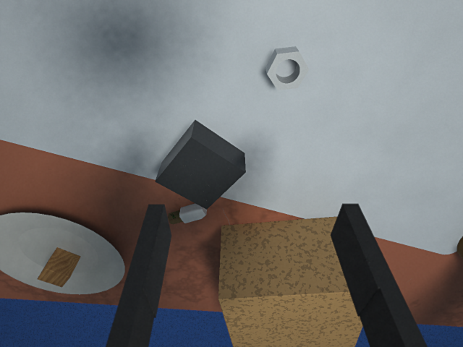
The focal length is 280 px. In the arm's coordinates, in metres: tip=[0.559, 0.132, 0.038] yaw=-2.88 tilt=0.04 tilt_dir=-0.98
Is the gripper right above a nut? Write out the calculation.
Nut: at (292, 78)
Spot straight below the gripper: (244, 107)
Offset right in the picture ~ 0.034 m
Offset up in the picture ~ 0.027 m
Picture right, in the arm's axes = (cos(yaw), sin(yaw)) = (cos(-2.88), sin(-2.88)) = (-0.966, -0.259)
Picture up, in the arm's axes = (-sin(yaw), cos(yaw)) = (0.259, -0.966)
Move = offset right * picture right + offset up * picture up = 0.034 * (-0.966, -0.259) + 0.027 * (0.259, -0.966) = (-0.026, -0.035) m
New position = tip + move = (0.559, 0.132) + (-0.026, -0.035) = (0.533, 0.097) m
Distance to move = sqrt((-0.026)**2 + (-0.035)**2) = 0.044 m
Lined up (within 0.02 m)? 0.044 >= 0.02, so no
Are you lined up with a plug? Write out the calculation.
Plug: at (187, 214)
Spot straight below the gripper: (244, 107)
Offset right in the picture ~ -0.055 m
Offset up in the picture ~ -0.114 m
Picture right, in the arm's axes = (cos(yaw), sin(yaw)) = (cos(-2.88), sin(-2.88)) = (-0.966, -0.259)
Picture up, in the arm's axes = (-sin(yaw), cos(yaw)) = (0.259, -0.966)
Move = offset right * picture right + offset up * picture up = -0.055 * (-0.966, -0.259) + (-0.114) * (0.259, -0.966) = (0.024, 0.124) m
New position = tip + move = (0.559, 0.132) + (0.024, 0.124) = (0.583, 0.256) m
Distance to move = sqrt(0.024**2 + 0.124**2) = 0.126 m
Lined up (within 0.02 m)? 0.126 >= 0.02, so no
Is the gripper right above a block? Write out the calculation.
Block: at (201, 166)
Spot straight below the gripper: (244, 107)
Offset right in the picture ~ -0.035 m
Offset up in the picture ~ -0.039 m
Picture right, in the arm's axes = (cos(yaw), sin(yaw)) = (cos(-2.88), sin(-2.88)) = (-0.966, -0.259)
Picture up, in the arm's axes = (-sin(yaw), cos(yaw)) = (0.259, -0.966)
Move = offset right * picture right + offset up * picture up = -0.035 * (-0.966, -0.259) + (-0.039) * (0.259, -0.966) = (0.024, 0.047) m
New position = tip + move = (0.559, 0.132) + (0.024, 0.047) = (0.583, 0.179) m
Distance to move = sqrt(0.024**2 + 0.047**2) = 0.053 m
Lined up (within 0.02 m)? 0.053 >= 0.02, so no
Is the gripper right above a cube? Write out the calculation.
Cube: at (59, 267)
Spot straight below the gripper: (244, 107)
Offset right in the picture ~ -0.212 m
Offset up in the picture ~ -0.193 m
Picture right, in the arm's axes = (cos(yaw), sin(yaw)) = (cos(-2.88), sin(-2.88)) = (-0.966, -0.259)
Picture up, in the arm's axes = (-sin(yaw), cos(yaw)) = (0.259, -0.966)
Move = offset right * picture right + offset up * picture up = -0.212 * (-0.966, -0.259) + (-0.193) * (0.259, -0.966) = (0.155, 0.241) m
New position = tip + move = (0.559, 0.132) + (0.155, 0.241) = (0.714, 0.373) m
Distance to move = sqrt(0.155**2 + 0.241**2) = 0.287 m
Lined up (within 0.02 m)? 0.287 >= 0.02, so no
